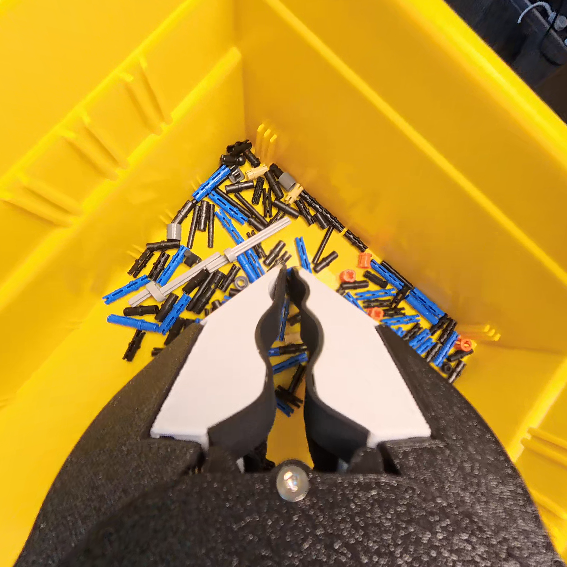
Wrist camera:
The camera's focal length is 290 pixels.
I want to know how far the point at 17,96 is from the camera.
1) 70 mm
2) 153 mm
1
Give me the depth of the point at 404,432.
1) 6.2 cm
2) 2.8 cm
1
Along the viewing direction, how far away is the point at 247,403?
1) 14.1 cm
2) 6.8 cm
2
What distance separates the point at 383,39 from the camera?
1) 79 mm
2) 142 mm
1
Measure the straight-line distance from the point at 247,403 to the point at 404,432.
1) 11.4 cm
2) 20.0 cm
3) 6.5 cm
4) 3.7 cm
4
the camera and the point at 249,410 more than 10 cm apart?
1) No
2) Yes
1
